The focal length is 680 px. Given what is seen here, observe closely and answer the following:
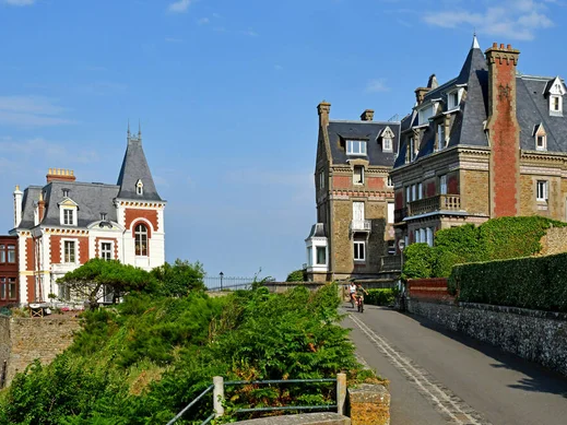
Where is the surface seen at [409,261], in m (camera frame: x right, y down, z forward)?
(6.87, 2.69, 37.22)

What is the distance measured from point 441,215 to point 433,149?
223 inches

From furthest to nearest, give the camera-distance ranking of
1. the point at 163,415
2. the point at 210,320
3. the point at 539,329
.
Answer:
1. the point at 210,320
2. the point at 539,329
3. the point at 163,415

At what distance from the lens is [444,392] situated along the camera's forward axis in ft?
46.9

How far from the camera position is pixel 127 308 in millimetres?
40555

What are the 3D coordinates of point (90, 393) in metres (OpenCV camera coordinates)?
(-5.03, 4.72, 17.68)

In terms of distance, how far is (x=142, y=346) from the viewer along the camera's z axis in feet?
102

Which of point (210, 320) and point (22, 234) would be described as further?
point (22, 234)

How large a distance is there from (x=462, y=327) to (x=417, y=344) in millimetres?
3930

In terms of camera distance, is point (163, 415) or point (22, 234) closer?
point (163, 415)

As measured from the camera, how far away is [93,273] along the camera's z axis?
149 feet

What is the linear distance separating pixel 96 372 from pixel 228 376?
12.7 m

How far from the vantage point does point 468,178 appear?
128ft

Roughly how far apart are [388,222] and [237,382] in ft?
156

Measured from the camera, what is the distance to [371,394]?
10.4 m

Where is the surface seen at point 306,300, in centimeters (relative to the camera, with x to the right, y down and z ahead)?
(69, 265, 2038)

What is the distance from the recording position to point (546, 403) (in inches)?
526

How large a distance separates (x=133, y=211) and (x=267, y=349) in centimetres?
4546

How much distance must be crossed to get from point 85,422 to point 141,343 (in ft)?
55.2

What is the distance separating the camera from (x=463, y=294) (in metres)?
25.7

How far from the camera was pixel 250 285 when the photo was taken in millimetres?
20702

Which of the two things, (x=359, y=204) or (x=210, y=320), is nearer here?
(x=210, y=320)

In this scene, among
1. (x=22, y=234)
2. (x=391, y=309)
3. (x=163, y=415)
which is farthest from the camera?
(x=22, y=234)
